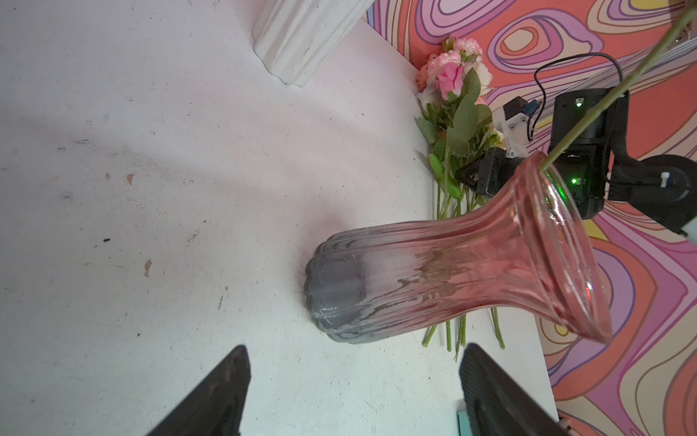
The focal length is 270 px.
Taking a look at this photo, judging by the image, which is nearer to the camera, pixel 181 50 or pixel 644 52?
pixel 181 50

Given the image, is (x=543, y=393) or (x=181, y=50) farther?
(x=543, y=393)

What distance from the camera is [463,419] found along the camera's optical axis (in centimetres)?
36.5

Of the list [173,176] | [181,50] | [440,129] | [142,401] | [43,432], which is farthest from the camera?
[440,129]

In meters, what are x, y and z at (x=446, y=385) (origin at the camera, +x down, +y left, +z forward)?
(0.214, -0.135, 0.372)

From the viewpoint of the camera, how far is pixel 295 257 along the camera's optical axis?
10.81 inches

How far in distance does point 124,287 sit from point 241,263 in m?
0.078

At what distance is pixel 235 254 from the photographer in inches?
9.38

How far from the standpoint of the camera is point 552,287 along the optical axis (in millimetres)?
118

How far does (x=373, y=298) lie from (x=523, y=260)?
10.9 centimetres

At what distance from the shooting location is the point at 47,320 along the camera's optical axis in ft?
0.532

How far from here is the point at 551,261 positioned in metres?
0.116

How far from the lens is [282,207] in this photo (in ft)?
0.920

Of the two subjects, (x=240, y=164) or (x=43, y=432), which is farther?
(x=240, y=164)

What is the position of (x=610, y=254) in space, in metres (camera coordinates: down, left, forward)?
(0.077, -0.606, 0.604)

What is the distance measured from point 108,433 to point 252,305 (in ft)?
0.340

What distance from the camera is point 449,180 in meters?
0.484

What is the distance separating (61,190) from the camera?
0.587 feet

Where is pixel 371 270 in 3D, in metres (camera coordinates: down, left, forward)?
(0.037, -0.018, 0.208)

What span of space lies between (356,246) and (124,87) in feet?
0.729

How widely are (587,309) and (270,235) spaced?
235mm

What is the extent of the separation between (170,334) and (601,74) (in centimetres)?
100.0

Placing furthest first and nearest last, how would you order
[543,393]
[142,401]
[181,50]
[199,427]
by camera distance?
[543,393], [181,50], [142,401], [199,427]
